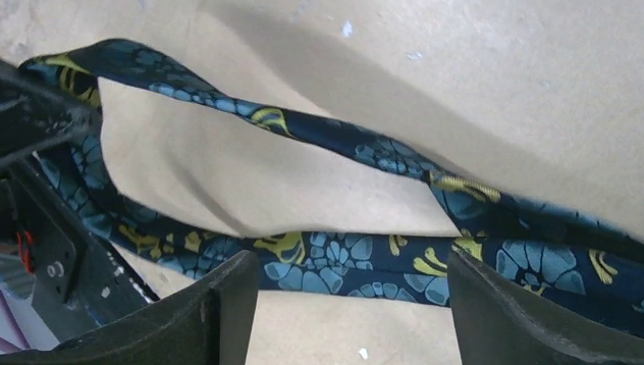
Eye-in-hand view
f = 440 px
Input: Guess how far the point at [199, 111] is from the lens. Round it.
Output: Roughly 0.28 metres
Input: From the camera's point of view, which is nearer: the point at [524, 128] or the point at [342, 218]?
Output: The point at [524, 128]
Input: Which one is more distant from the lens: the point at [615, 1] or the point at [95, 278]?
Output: The point at [95, 278]
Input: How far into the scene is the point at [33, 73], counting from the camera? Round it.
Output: Roughly 0.21 metres
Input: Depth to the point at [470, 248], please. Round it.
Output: Roughly 0.19 metres
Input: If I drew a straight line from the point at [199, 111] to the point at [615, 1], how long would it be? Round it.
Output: Roughly 0.22 metres
